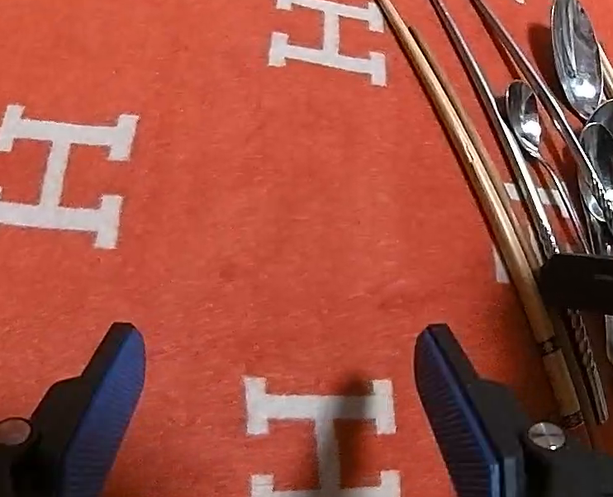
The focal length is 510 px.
> From this vantage point, how far off is pixel (29,136)? Roughly is fine.
Depth: 6 in.
> Need the farther of pixel (552,334) and pixel (582,484) from the camera.
That's pixel (552,334).
> If I'm looking through this camera, how far away is pixel (7,456)? Roughly is fine.
Somewhere near 3 in.
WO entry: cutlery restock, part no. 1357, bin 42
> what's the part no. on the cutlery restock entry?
1357
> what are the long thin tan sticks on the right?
Wooden chopsticks
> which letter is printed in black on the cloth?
The letter on the cloth is an H, but it's whitish, not black.
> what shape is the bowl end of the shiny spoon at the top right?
It's an elongated oval.
